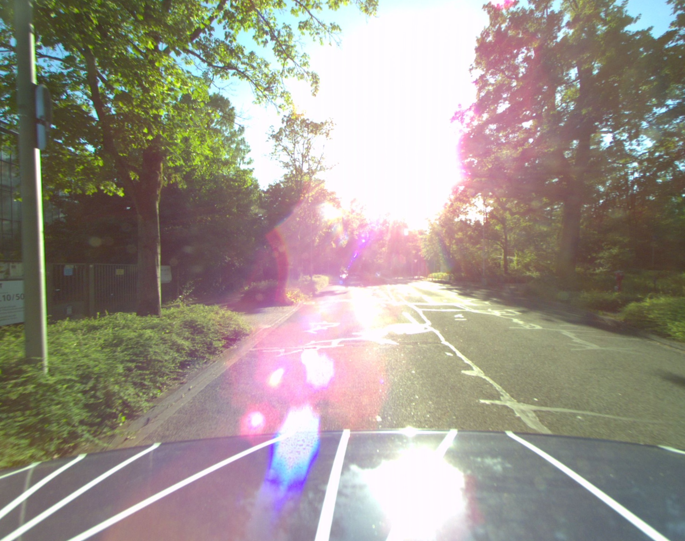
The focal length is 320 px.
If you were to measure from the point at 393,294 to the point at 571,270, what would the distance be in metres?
12.5

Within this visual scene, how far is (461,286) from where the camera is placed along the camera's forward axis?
34.7m

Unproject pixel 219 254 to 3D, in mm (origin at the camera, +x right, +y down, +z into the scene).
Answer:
(-5622, -712, 14505)

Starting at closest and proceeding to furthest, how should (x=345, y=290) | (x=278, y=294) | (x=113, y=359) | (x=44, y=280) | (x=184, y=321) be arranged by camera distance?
(x=113, y=359) < (x=184, y=321) < (x=44, y=280) < (x=278, y=294) < (x=345, y=290)

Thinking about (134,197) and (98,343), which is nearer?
(98,343)

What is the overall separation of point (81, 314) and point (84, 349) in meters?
6.27

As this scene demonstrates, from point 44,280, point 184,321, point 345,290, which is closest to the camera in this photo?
point 184,321

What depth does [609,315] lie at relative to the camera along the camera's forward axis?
10990 millimetres

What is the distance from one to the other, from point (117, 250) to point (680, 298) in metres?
24.8

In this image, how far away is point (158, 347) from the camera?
4.66 m

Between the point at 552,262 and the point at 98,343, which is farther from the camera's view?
the point at 552,262

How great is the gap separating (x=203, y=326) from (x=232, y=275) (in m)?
15.9

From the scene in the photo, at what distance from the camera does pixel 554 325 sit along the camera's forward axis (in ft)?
33.8

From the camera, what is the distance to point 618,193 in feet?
91.5

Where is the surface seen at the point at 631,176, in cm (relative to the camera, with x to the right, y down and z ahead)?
(2474, -803, 2677)

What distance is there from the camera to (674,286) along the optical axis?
16266mm

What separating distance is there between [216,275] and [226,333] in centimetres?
1331

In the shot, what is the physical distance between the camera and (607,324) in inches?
394

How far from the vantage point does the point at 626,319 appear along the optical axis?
883 cm

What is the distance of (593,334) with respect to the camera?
9051 millimetres

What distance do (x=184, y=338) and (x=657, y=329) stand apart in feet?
34.0

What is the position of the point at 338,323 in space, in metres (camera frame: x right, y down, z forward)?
(-0.13, 1.68, 10.04)

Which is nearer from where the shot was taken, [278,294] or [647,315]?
[647,315]
